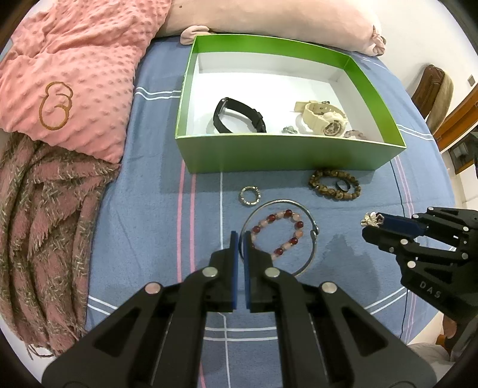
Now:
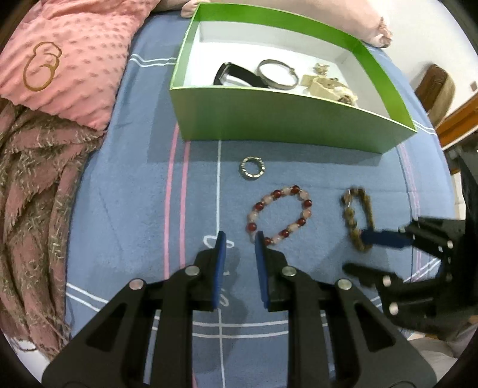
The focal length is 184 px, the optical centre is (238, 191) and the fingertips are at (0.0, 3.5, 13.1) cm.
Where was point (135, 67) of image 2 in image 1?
[141, 101]
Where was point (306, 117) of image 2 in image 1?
[294, 150]
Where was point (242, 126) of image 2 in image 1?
[239, 162]
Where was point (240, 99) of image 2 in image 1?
[236, 143]
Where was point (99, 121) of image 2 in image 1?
[114, 155]
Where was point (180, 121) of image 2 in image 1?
[186, 160]
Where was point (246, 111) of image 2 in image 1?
[241, 151]
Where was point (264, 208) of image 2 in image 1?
[261, 230]
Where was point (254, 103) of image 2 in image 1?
[249, 145]
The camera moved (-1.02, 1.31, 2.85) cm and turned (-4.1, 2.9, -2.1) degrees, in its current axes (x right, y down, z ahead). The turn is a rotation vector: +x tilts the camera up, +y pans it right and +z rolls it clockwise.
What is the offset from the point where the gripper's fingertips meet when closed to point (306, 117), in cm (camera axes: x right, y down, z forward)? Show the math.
Match in image 1: (294, 150)
Lens distortion: too large to triangulate
Depth: about 13.9 cm
Right of the camera: about 5.7 cm
Down from the camera: about -6.2 cm
Offset = (right, down, depth) - fingertips = (5.7, -6.2, 13.9) - (0.0, 3.5, 13.1) = (5.7, -9.7, 0.8) cm
Would closing now pinch that exact spot? no
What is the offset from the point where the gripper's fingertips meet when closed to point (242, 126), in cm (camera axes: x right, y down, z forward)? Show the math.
Match in image 1: (239, 162)
Lens distortion: too large to triangulate
Depth: about 15.4 cm
Right of the camera: about 0.3 cm
Down from the camera: about -5.6 cm
Offset = (right, down, depth) - fingertips = (0.3, -5.6, 15.4) - (0.0, 3.5, 13.1) = (0.3, -9.1, 2.3) cm
Would closing now pinch that exact spot? no
